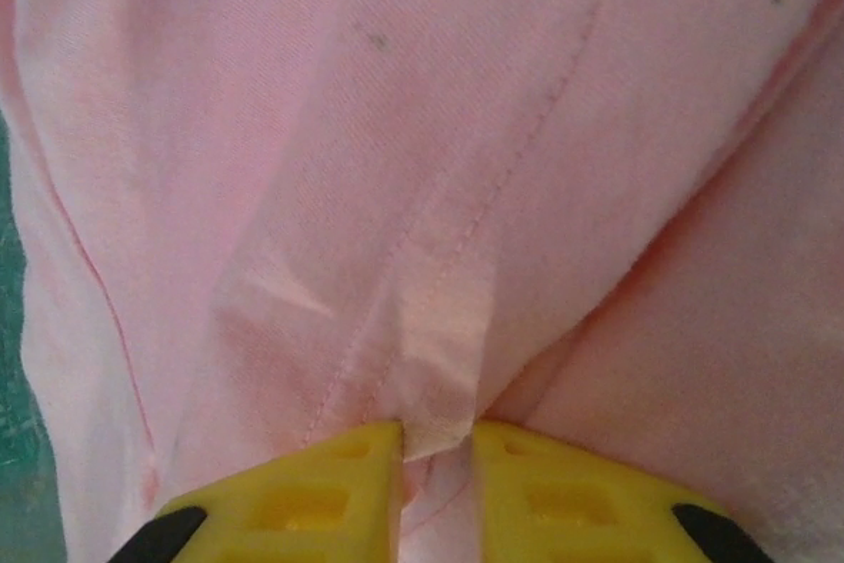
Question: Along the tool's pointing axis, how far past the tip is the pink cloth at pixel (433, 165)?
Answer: Around 1.0cm to go.

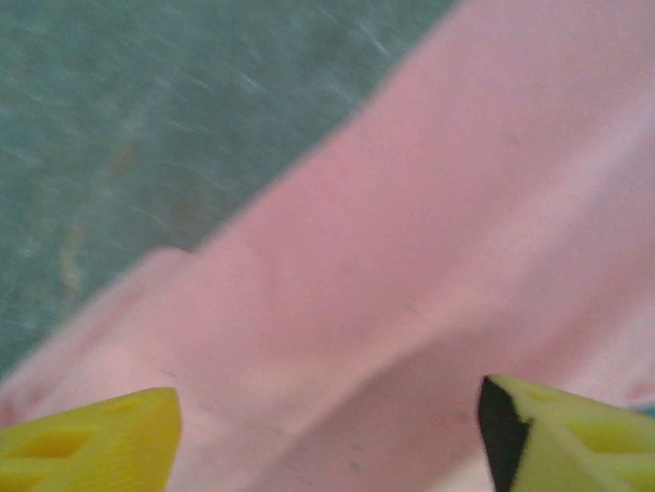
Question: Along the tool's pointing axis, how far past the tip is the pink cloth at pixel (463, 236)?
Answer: Around 7.4cm to go.

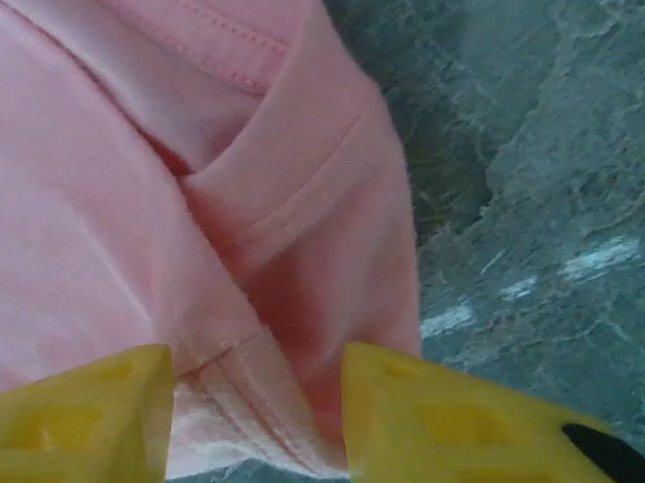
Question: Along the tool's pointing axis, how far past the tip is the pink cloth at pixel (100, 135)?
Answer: Around 3.3cm to go.

